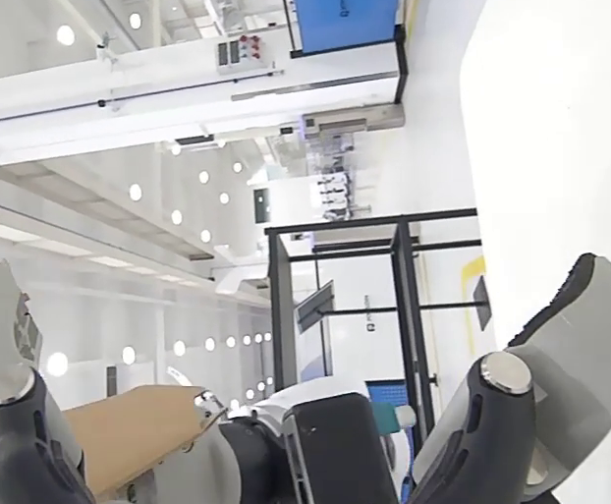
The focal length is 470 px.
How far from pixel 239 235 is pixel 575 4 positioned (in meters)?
6.020

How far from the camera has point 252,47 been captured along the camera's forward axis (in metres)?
3.855

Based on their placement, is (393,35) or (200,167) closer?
(393,35)

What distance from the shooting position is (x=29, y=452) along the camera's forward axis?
73 mm

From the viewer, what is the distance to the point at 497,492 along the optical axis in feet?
0.241

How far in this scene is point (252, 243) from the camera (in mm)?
6243

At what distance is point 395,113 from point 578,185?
14.241 feet

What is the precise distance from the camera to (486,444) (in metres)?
0.079

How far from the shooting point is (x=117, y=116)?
357.8 centimetres

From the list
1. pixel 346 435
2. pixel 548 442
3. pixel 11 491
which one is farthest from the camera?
pixel 346 435

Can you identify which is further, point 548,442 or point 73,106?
point 73,106

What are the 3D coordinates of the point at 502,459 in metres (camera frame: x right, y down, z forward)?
(0.031, 0.033, 0.077)

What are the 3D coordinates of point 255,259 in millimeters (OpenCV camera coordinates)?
(-742, 121, 6236)

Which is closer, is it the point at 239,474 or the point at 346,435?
the point at 346,435

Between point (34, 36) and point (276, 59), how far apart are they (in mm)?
2464

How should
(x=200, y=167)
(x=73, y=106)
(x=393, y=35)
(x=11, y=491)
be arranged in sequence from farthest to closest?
(x=200, y=167) > (x=393, y=35) > (x=73, y=106) > (x=11, y=491)

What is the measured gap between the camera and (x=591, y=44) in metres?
0.334

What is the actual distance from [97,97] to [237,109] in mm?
1108

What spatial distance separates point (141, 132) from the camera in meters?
3.817

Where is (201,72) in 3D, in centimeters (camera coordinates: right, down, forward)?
(-89.1, -145.8, 374.4)

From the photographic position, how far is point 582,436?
89mm

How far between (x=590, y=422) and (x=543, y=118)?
0.406 metres

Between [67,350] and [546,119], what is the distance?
4909 mm
